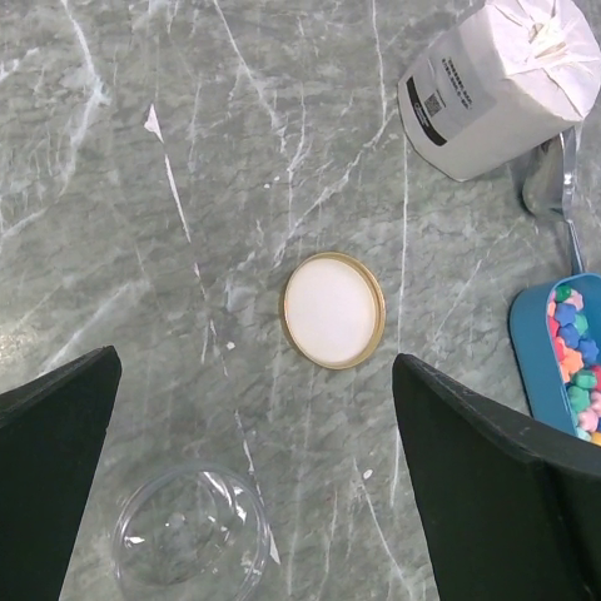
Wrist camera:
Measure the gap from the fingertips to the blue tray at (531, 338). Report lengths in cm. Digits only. 34.9
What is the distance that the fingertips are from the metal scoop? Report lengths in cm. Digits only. 39.8
